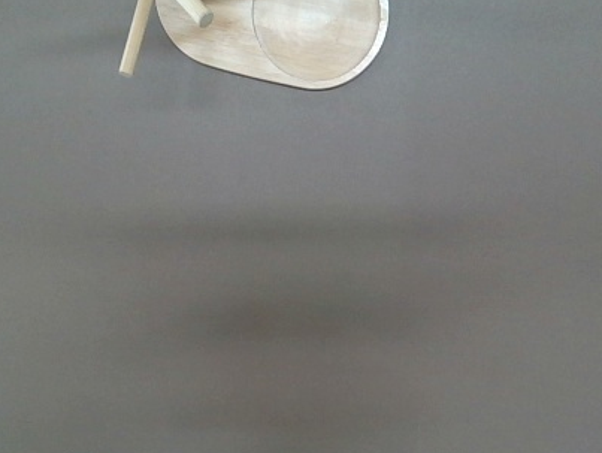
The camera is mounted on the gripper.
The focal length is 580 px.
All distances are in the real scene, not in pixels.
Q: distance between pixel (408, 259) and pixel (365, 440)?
217 millimeters.
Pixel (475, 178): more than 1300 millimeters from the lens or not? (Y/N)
N.
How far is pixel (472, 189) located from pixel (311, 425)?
314 millimeters.
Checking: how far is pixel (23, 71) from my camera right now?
568 millimeters.
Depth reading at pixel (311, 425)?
646 millimeters.
